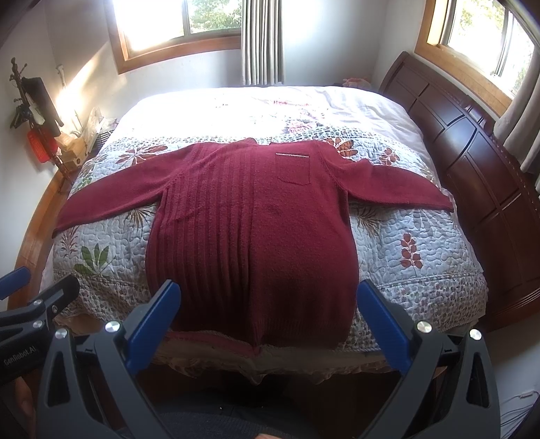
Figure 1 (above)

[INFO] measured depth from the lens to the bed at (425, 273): 0.44 m
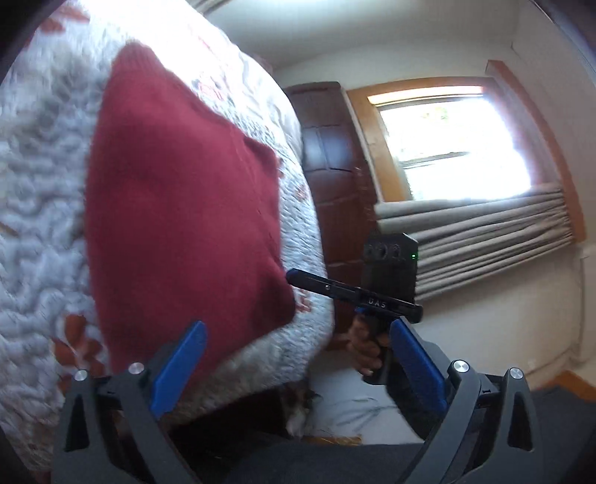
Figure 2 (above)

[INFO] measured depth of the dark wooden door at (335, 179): 1.24 m
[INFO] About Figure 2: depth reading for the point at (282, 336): 0.55 m
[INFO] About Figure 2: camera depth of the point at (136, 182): 0.13 m
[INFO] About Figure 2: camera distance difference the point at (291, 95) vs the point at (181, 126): 1.19 m
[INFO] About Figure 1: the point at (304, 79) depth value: 1.71 m
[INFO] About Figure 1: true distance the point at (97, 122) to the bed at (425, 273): 3.04 m
